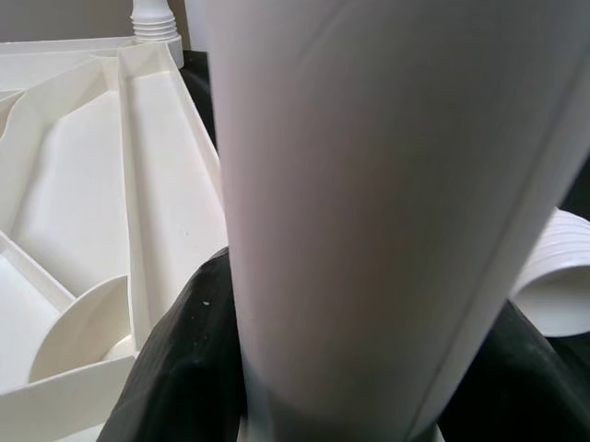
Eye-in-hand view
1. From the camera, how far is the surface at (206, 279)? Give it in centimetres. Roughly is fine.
7 cm
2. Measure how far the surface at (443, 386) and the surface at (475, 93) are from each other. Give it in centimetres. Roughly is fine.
4 cm
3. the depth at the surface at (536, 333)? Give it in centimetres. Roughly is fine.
6 cm
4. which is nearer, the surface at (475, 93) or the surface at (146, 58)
The surface at (475, 93)
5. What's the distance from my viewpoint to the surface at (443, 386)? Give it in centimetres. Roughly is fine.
6 cm
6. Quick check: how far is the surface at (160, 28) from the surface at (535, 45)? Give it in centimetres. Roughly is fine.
42 cm
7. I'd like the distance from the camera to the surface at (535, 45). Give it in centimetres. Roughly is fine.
4 cm
